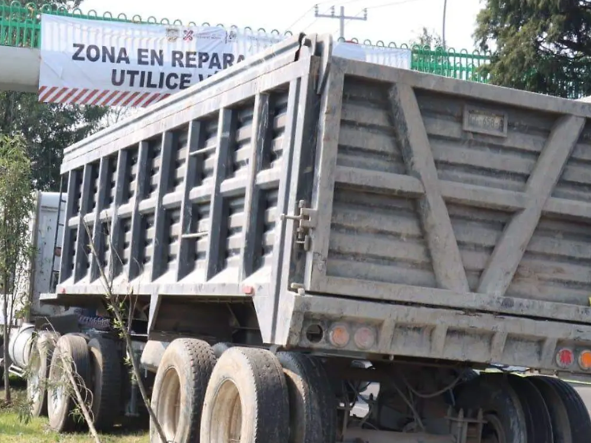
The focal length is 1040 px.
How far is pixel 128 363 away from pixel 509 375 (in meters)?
3.67

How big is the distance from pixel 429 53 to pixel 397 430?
42.1 feet

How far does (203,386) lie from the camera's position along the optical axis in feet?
26.0

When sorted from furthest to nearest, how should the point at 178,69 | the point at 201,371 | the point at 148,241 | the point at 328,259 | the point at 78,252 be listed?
the point at 178,69, the point at 78,252, the point at 148,241, the point at 201,371, the point at 328,259

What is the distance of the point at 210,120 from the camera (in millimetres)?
8498

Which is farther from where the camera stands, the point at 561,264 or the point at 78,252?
the point at 78,252

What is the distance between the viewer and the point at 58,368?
11315mm

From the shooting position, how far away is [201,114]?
8431mm

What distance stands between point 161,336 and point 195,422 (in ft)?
5.71

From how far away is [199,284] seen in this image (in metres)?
8.06

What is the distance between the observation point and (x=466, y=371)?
26.5ft

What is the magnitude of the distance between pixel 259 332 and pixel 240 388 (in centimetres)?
150

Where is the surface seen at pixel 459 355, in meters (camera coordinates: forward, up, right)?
(7.00, -0.89, 1.08)

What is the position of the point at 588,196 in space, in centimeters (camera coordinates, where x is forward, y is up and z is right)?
(768, 17, 209)

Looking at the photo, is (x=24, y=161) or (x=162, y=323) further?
(x=24, y=161)

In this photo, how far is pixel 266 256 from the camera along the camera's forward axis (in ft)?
23.7

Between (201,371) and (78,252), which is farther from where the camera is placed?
(78,252)

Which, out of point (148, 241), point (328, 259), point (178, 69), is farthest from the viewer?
point (178, 69)

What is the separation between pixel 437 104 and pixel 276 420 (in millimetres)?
2399

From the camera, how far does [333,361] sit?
7810 mm

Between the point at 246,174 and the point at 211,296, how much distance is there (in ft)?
3.43

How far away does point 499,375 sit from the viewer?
7.99 metres

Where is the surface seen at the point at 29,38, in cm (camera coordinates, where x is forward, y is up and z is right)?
(1849, 330, -477)
